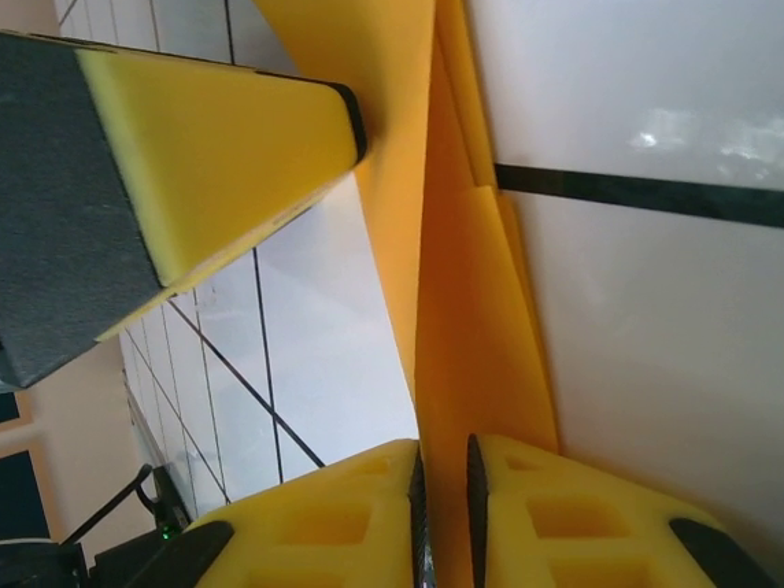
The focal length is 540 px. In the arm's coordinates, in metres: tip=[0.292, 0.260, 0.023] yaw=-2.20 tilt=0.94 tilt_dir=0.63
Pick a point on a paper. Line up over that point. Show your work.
Paper: at (451, 315)
Spot straight below the gripper: (448, 464)
Offset right in the picture ≈ -0.003 m
Offset up in the picture ≈ 0.025 m
Picture right, in the arm's axes = (cos(yaw), sin(yaw)) = (cos(-2.20), sin(-2.20)) = (-0.589, -0.808)
Picture up, in the arm's axes = (-sin(yaw), cos(yaw)) = (0.808, -0.589)
Move = offset right × picture right + offset up × picture up = -0.003 × (-0.589, -0.808) + 0.025 × (0.808, -0.589) = (0.022, -0.012) m
Goal = tip + move = (0.292, 0.260) + (0.022, -0.012) = (0.314, 0.248) m
Distance to move = √(0.022² + (-0.012)²) = 0.025 m
Lined up to begin with (within 0.02 m)? 0.025 ≥ 0.02, so no
